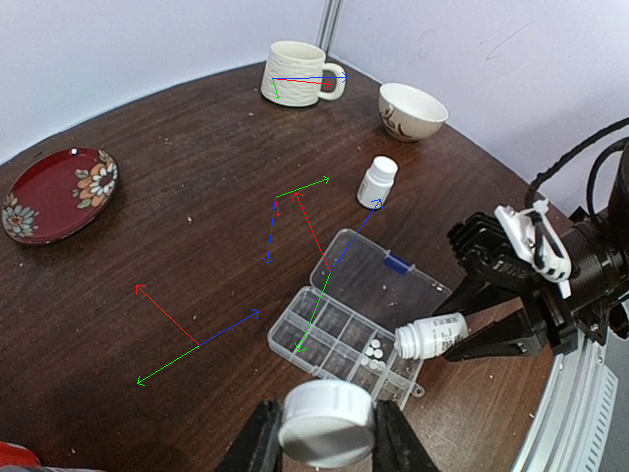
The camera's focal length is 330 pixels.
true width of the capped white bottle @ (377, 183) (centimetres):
3.4
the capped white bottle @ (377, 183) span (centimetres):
6.6
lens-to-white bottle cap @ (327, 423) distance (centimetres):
7.9
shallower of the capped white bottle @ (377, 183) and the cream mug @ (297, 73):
capped white bottle
